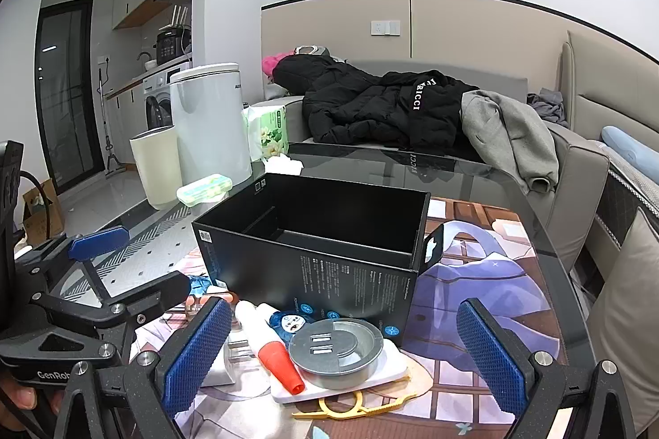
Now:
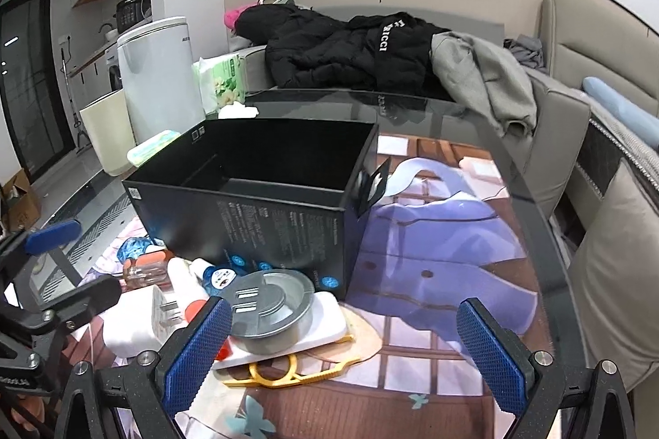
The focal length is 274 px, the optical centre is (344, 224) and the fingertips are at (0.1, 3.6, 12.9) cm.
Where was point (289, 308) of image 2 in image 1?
[359, 351]
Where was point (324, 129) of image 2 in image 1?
[382, 195]
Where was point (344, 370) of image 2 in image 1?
[402, 404]
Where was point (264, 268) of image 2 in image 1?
[332, 316]
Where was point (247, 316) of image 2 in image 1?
[324, 357]
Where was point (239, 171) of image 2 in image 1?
[296, 225]
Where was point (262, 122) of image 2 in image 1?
[321, 182]
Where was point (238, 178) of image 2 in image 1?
[293, 231]
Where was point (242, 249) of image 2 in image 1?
[313, 299]
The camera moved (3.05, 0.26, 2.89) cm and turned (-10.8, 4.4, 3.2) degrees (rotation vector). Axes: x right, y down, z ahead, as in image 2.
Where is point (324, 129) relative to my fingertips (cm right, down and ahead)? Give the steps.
Match in image 1: (382, 195)
Lens distortion: small
Corrected for the turn = (382, 195) rotated by (10.8, -4.4, -3.2) degrees = (359, 140)
Shift in x = 359 - 324 = 35 px
Pixels from centre = 359 - 344 = 15 px
Depth = (focal length * move right - pixels from centre * move ahead) / shift = (274 * 3.05 - 15 * 2.89) / 35 = (835.7 - 43.35) / 35 = 792.35 / 35 = 22.6 cm
Right of the camera: about -1.7 cm
Down from the camera: about -8.3 cm
From the fingertips = (right, down, depth) - fingertips = (-1.7, -8.3, 22.6) - (0.1, 3.6, 12.9) = (-1.8, -11.9, 9.7) cm
Between the fingers? no
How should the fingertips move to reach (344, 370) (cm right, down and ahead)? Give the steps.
Match in image 1: (402, 404)
Lens distortion: too large to triangulate
Estimated depth: about 13.5 cm
Right of the camera: about 0.0 cm
Down from the camera: about 8.0 cm
From the fingertips = (right, down, depth) - fingertips = (0.0, 8.0, 13.5) - (0.1, 3.6, 12.9) = (-0.1, 4.4, 0.6) cm
Between the fingers? no
